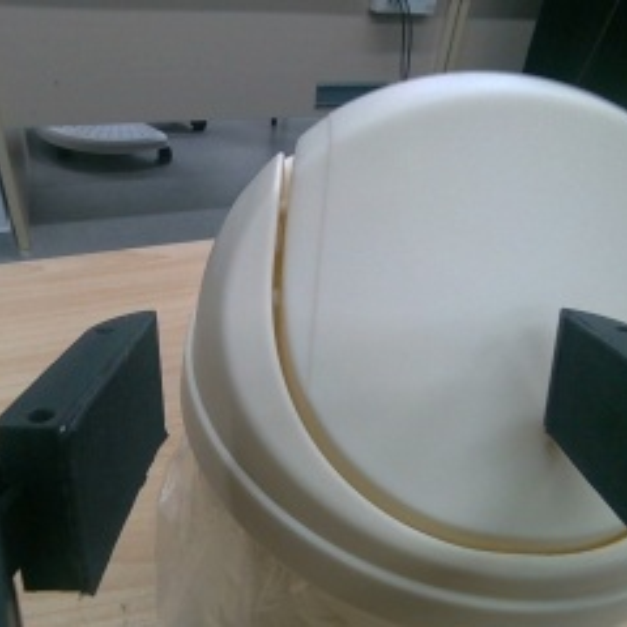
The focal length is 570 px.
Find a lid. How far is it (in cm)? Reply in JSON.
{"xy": [495, 205], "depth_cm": 11.2}
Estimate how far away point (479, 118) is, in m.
0.112
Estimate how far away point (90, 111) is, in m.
1.291
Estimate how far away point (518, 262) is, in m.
0.111
